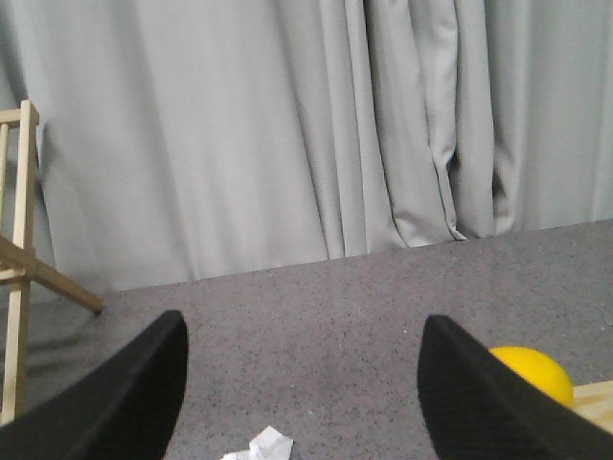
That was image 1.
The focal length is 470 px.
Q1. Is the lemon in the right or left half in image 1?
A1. right

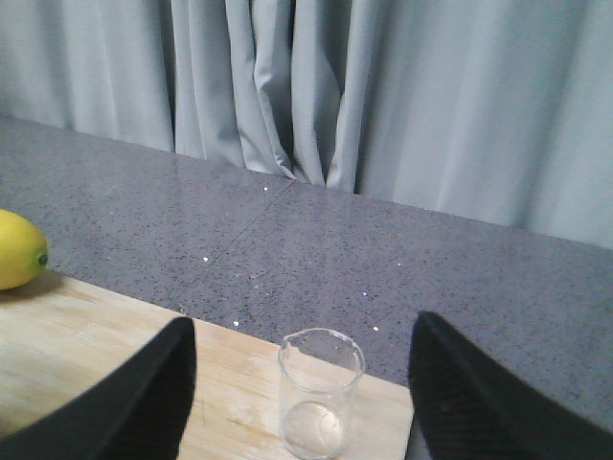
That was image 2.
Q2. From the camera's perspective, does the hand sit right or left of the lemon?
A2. right

